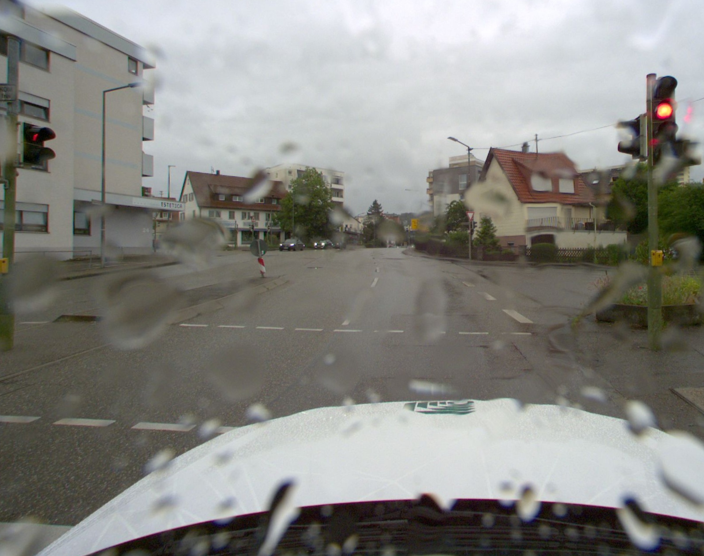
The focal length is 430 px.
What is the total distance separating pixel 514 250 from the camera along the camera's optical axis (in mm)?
30111

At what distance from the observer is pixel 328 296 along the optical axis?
38.7 feet

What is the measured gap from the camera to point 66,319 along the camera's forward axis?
8819 millimetres

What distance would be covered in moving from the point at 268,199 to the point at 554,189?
194 feet

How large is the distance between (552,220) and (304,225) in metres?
49.3

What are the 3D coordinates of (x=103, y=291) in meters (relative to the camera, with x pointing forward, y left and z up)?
(14.34, 7.08, -0.28)

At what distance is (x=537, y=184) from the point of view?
31153 mm

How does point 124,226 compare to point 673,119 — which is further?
point 124,226

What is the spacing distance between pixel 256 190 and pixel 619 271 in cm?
7955

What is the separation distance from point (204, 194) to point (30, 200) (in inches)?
2015

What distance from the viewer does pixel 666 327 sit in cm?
582

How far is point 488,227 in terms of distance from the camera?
30.6 m

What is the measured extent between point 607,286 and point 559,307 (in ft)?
6.99

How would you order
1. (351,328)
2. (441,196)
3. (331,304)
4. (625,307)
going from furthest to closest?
(441,196), (331,304), (351,328), (625,307)

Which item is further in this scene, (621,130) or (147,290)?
(147,290)

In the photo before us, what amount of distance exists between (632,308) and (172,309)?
8399mm

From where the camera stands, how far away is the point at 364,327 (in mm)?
7663

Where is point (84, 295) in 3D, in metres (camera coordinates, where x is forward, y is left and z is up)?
(13.23, 6.99, -0.37)

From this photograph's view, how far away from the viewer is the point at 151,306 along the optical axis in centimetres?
968

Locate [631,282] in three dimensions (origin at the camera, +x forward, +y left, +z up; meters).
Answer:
(6.72, -4.87, -0.10)

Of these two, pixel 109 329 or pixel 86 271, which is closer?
pixel 109 329

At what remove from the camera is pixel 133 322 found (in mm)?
8478

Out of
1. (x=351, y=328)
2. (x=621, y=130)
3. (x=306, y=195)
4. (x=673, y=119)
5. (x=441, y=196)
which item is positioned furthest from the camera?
(x=306, y=195)
